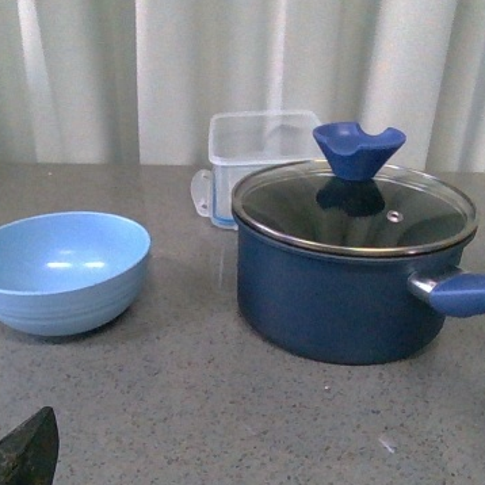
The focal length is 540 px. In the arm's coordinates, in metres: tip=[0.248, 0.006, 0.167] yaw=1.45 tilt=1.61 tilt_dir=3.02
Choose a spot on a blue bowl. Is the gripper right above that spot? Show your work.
Blue bowl: pixel (58, 274)
Where the gripper would land: below the image
Error right in the image ~ -0.148 m
Error up in the image ~ 0.330 m
Image right, in the arm's axes = (cos(yaw), sin(yaw)) = (cos(1.45), sin(1.45)) = (0.121, 0.993)
Image up, in the arm's axes = (-sin(yaw), cos(yaw)) = (-0.993, 0.121)
Move = error right * image right + error up * image up = -0.148 * (0.121, 0.993) + 0.330 * (-0.993, 0.121) = (-0.346, -0.107) m
Target = tip + move = (0.248, 0.006) + (-0.346, -0.107) = (-0.098, -0.101) m
Distance to move = sqrt((-0.346)**2 + (-0.107)**2) = 0.362 m
Lined up (within 0.02 m)? 0.362 >= 0.02, so no
